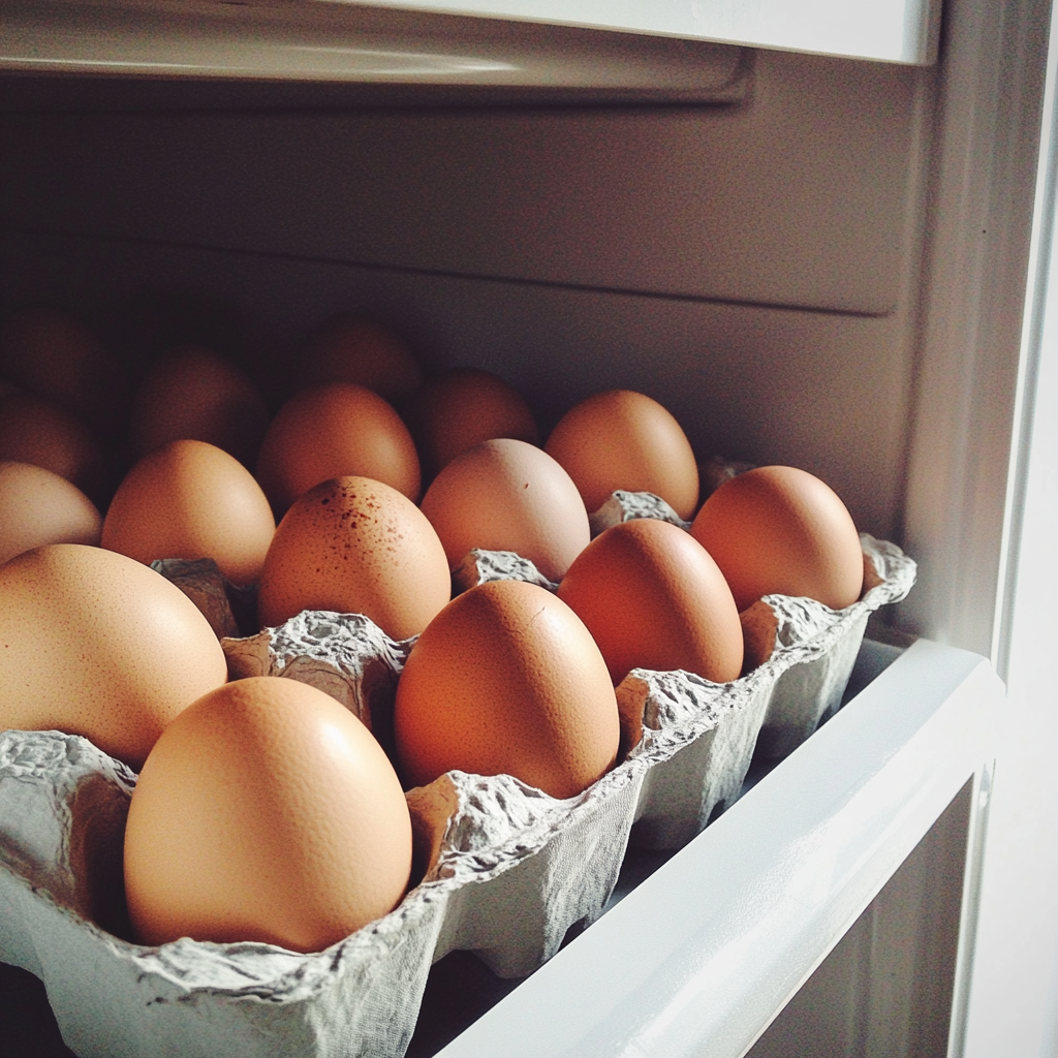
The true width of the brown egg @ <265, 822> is 1.7 inches.
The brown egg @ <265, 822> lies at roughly 9.9 inches from the camera.
